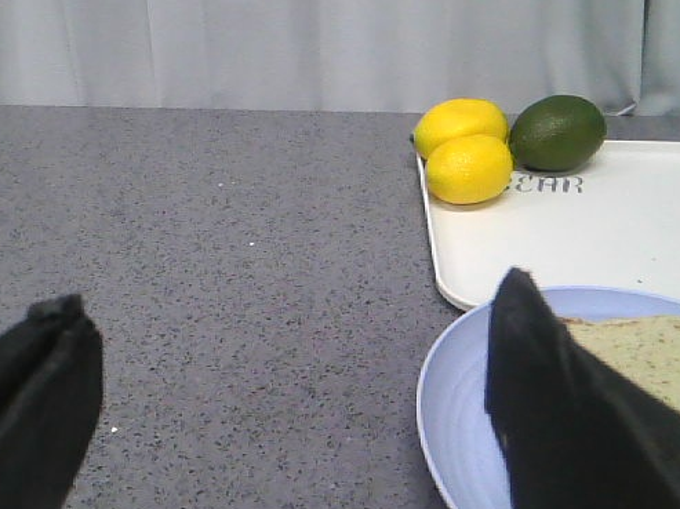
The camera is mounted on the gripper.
The 3D distance between the surface at 62,80 and the surface at 32,21 comes to 3 inches.
The difference in camera distance, the surface at 62,80 minus the surface at 97,495, is 16 inches.
In camera coordinates, the surface at 32,21 has a depth of 28 inches.
The distance from the camera to the surface at 155,377 comes out to 16 inches.
From the surface at 170,506 to the surface at 341,73 it is 21 inches.
